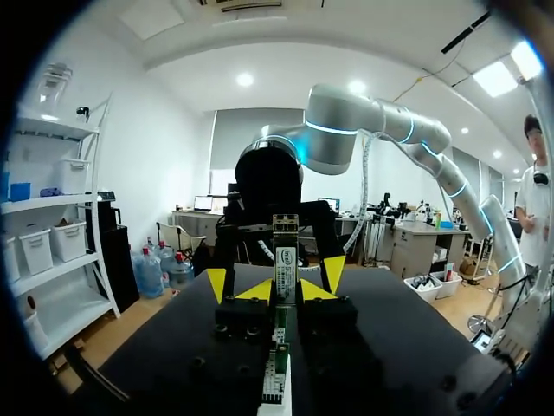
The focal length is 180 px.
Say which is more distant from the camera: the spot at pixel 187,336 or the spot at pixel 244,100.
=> the spot at pixel 244,100
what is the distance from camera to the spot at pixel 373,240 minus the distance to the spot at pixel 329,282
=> 2.2 m
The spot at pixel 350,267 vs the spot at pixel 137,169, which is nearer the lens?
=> the spot at pixel 137,169
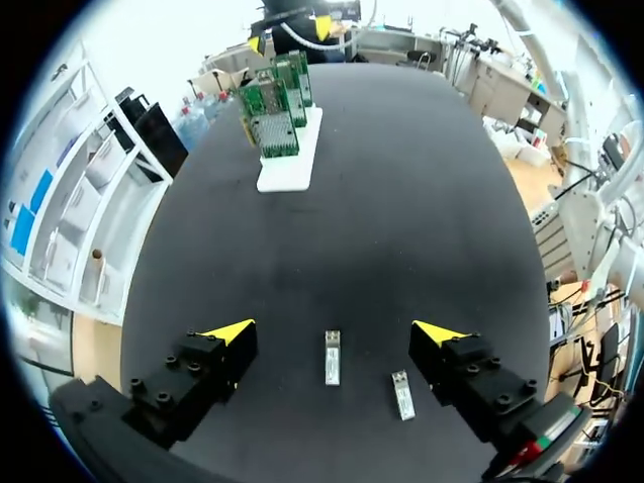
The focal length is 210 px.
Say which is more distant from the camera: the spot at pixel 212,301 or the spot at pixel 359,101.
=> the spot at pixel 359,101
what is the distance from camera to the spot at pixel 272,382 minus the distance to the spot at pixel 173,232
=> -0.1 m
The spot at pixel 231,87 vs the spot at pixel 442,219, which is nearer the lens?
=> the spot at pixel 442,219
